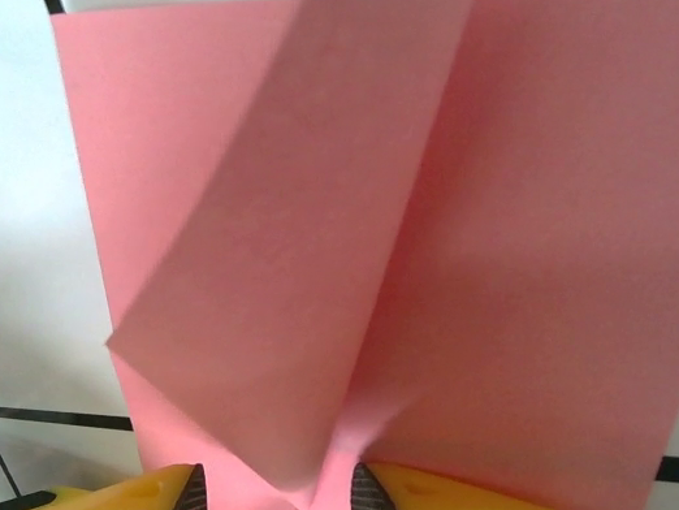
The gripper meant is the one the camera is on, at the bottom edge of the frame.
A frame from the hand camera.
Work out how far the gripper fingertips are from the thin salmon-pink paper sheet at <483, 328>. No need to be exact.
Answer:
5 centimetres
